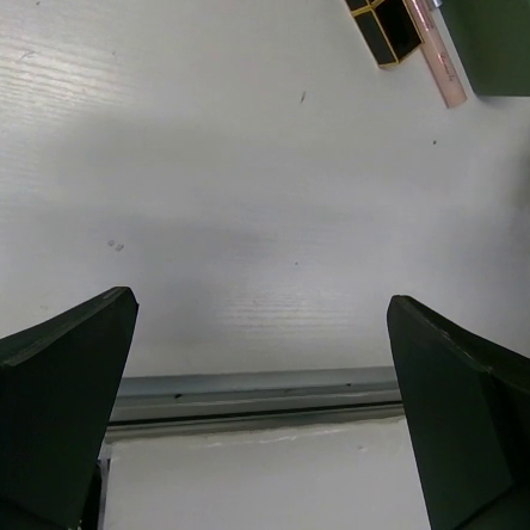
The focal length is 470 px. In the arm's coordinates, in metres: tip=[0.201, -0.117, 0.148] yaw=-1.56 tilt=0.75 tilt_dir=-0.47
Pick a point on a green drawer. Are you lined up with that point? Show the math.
Green drawer: pixel (529, 19)
Spot straight below the gripper: (174, 224)
Error right in the image ~ 0.185 m
Error up in the image ~ 0.115 m
Image right, in the arm's axes = (cos(yaw), sin(yaw)) = (cos(-1.56), sin(-1.56)) = (0.011, -1.000)
Image up, in the arm's axes = (-sin(yaw), cos(yaw)) = (1.000, 0.011)
Move = error right * image right + error up * image up = 0.185 * (0.011, -1.000) + 0.115 * (1.000, 0.011) = (0.117, -0.184) m
Goal = tip + move = (0.201, -0.117) + (0.117, -0.184) = (0.318, -0.301) m
Distance to move = sqrt(0.117**2 + (-0.184)**2) = 0.218 m
Lined up (within 0.02 m)? 0.218 >= 0.02, so no
